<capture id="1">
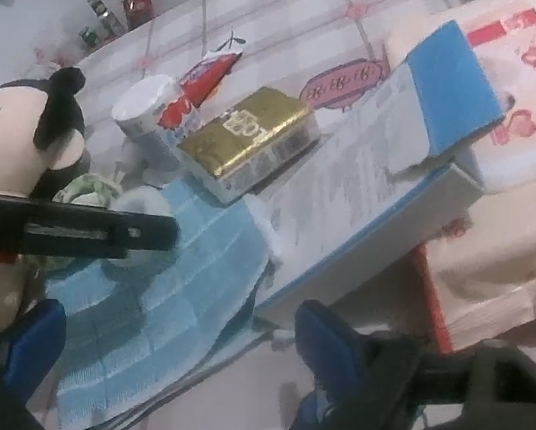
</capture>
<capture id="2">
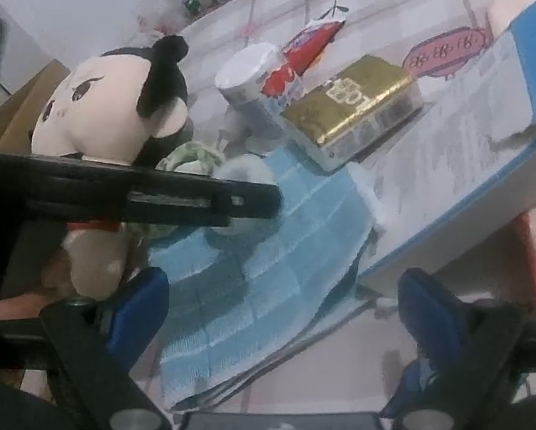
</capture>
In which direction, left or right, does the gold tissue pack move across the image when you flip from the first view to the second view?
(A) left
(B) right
B
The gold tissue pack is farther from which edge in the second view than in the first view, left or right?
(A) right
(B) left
B
